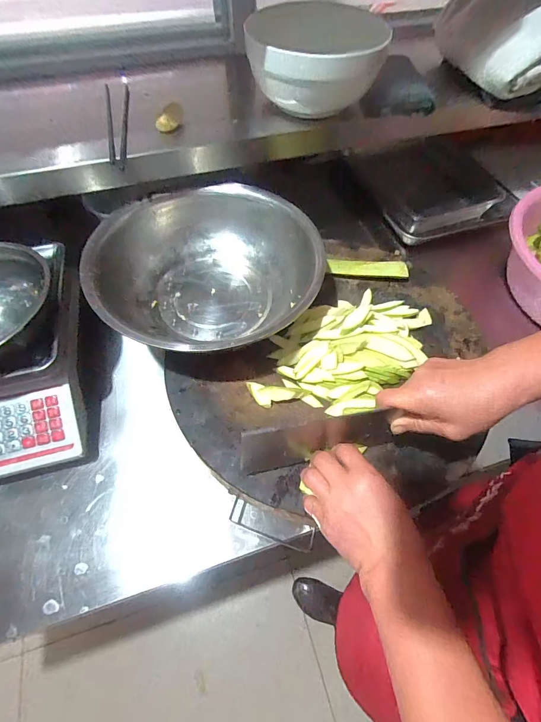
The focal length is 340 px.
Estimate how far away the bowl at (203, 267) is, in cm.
51.0
